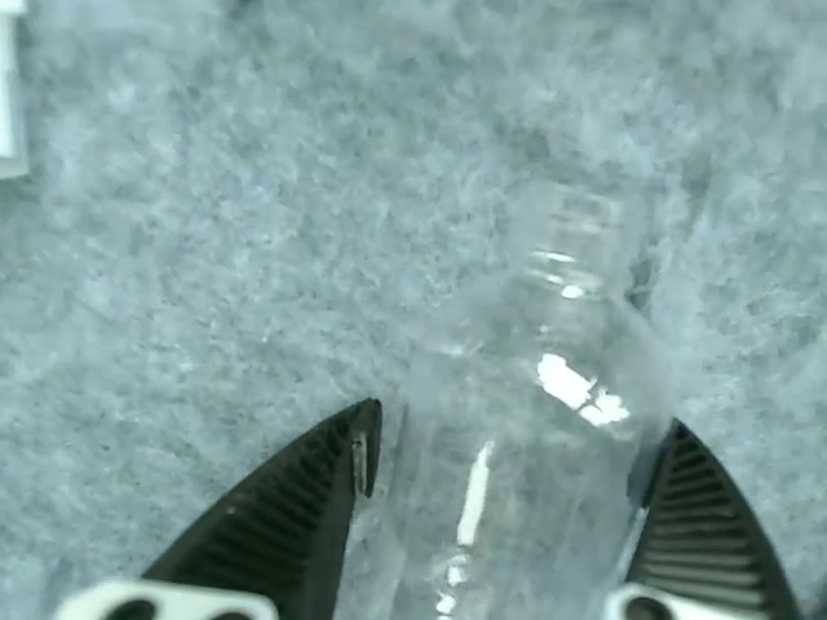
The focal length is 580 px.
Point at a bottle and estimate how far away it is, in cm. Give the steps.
Location: (538, 419)
Opposite edges: (411, 391), (661, 438)
Apparent span = √((661 - 411)² + (438 - 391)²) = 254 px
Physical span ≈ 5.0 cm
Depth = focal length · physical span / apparent span = 580 · 5.0 / 254 = 11.4 cm
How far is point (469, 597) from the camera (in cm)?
12.7
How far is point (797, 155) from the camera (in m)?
0.105
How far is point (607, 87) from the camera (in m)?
0.101
